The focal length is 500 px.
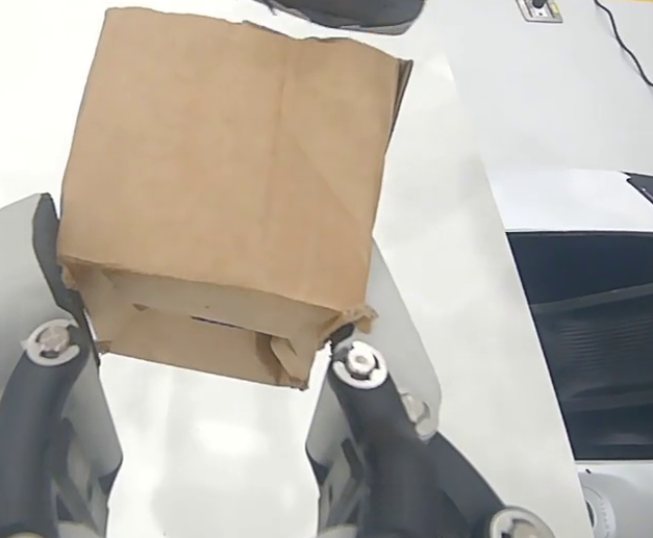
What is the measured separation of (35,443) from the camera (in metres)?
0.07

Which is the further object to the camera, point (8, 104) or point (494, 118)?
point (494, 118)

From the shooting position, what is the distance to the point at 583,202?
82.9 centimetres

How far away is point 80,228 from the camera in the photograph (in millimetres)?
96

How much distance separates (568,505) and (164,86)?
1.262 ft

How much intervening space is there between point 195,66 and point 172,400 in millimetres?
270

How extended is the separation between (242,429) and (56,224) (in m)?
0.27

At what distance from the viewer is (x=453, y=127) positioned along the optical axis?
521 mm

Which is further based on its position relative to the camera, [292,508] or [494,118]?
[494,118]

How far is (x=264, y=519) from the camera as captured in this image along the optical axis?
318mm

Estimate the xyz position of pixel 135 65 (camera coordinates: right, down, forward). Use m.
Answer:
(-0.047, -0.052, 0.117)

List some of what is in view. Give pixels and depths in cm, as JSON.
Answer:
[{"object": "brown corrugated-cardboard carton", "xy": [229, 176], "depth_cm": 11.0}]

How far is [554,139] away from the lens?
142.5 centimetres

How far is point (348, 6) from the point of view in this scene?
0.18m

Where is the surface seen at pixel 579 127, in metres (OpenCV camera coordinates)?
(0.664, -0.378, 1.460)

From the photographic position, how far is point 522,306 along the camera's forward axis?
0.44 m

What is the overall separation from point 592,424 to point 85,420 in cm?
87.4

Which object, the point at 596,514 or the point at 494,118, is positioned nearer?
the point at 596,514
